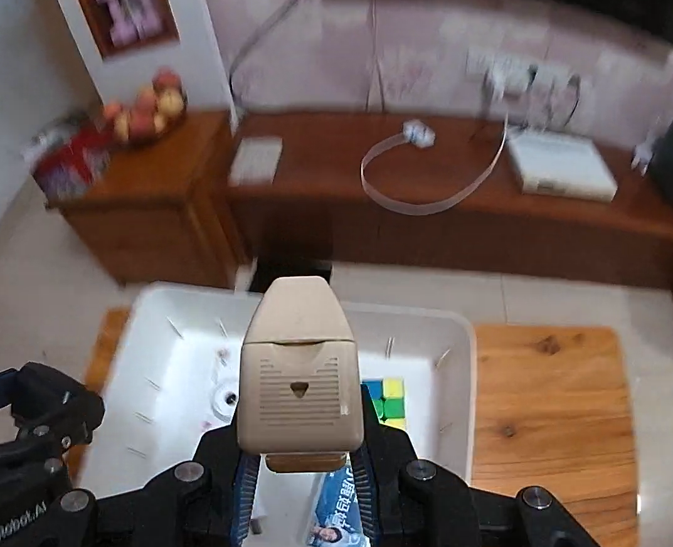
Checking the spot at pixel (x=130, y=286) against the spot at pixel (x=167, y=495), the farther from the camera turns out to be the spot at pixel (x=130, y=286).
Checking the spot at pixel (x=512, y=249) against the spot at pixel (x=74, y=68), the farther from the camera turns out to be the spot at pixel (x=74, y=68).
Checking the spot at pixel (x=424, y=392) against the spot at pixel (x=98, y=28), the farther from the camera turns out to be the spot at pixel (x=98, y=28).
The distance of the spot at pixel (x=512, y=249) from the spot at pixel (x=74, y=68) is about 2.57 m.
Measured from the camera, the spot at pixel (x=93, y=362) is 0.39 m away.
